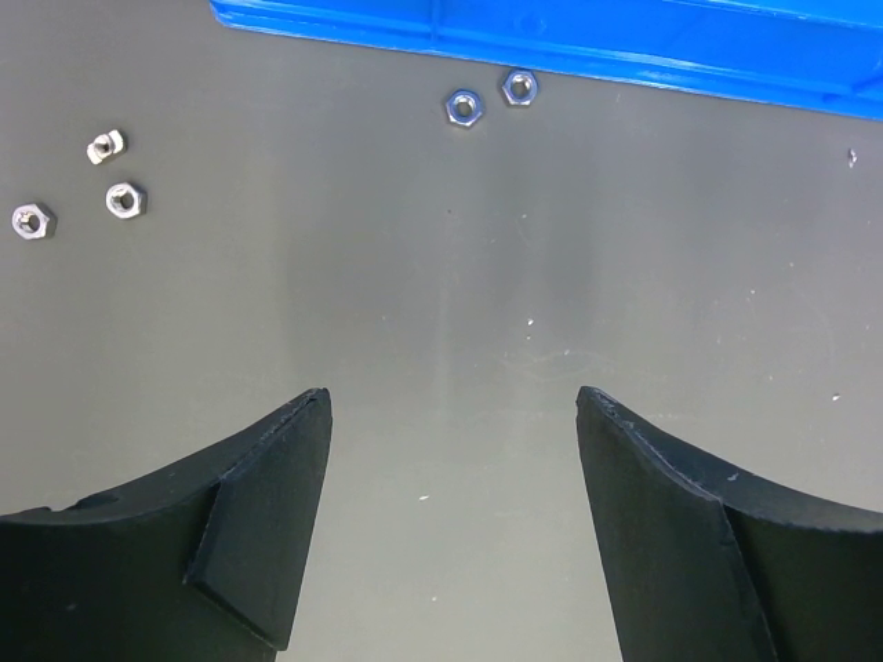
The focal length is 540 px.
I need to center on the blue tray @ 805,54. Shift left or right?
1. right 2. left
1
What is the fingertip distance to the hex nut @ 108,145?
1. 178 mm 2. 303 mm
1
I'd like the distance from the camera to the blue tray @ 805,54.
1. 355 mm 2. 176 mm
2
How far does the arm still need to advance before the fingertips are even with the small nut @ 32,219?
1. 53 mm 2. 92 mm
2
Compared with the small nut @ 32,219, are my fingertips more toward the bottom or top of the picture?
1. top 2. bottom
2
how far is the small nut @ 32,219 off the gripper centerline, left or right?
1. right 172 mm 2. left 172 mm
2
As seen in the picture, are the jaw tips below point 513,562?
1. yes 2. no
2
